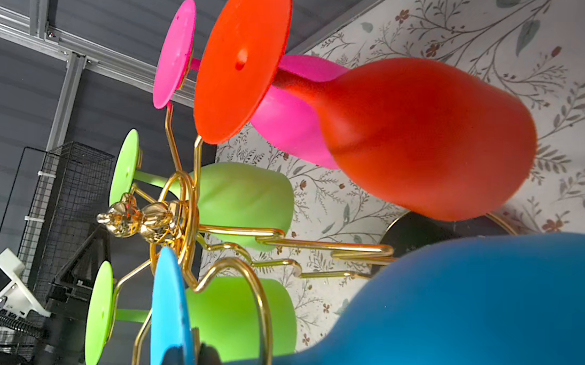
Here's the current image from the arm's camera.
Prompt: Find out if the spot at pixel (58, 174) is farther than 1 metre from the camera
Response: No.

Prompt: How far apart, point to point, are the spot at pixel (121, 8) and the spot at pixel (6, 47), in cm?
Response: About 28.8 centimetres.

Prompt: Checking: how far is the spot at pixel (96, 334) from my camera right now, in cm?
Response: Roughly 25.6 centimetres.

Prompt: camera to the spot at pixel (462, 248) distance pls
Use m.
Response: Somewhere near 0.139 metres.

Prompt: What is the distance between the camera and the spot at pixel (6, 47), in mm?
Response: Looks like 632 millimetres.

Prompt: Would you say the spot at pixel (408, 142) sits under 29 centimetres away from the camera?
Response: Yes.

